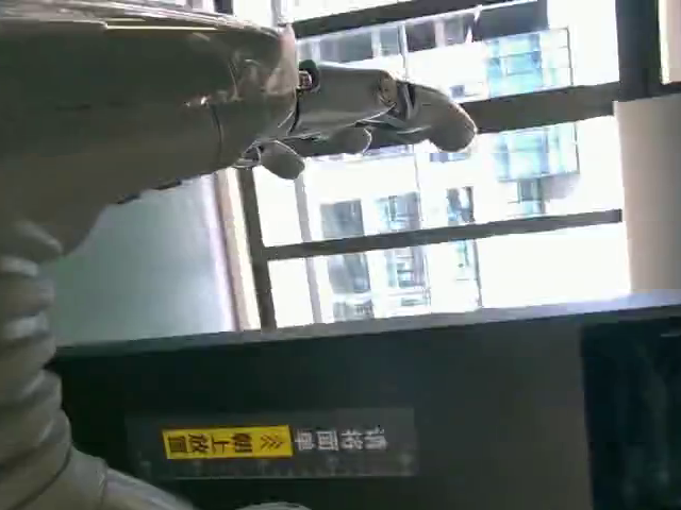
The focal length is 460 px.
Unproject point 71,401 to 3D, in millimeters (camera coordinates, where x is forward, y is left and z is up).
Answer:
(319, 185, -101)

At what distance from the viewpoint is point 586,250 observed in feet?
7.16

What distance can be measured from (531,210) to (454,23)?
40.10 inches

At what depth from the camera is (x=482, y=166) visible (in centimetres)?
225.8

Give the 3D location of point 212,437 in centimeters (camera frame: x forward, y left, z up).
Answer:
(30.3, 8.4, -12.1)

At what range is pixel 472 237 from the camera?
2.30 m

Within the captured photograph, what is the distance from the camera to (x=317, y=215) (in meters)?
2.46

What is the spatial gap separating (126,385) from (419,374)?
0.643 feet

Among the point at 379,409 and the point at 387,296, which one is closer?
the point at 379,409

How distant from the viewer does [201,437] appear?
305mm

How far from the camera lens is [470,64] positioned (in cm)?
225.3

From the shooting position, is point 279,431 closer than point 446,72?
Yes

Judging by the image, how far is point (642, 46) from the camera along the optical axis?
2.01 meters

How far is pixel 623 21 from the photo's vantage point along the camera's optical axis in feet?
6.63

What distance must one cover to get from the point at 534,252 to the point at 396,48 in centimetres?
126.0

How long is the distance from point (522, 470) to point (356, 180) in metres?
2.20

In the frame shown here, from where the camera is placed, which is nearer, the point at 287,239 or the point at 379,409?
the point at 379,409

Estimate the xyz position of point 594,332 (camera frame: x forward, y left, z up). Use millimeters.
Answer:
(251, -145, -44)

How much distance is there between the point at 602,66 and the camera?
6.869 feet

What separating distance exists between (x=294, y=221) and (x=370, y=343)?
88.26 inches

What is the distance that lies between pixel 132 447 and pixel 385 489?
174 millimetres
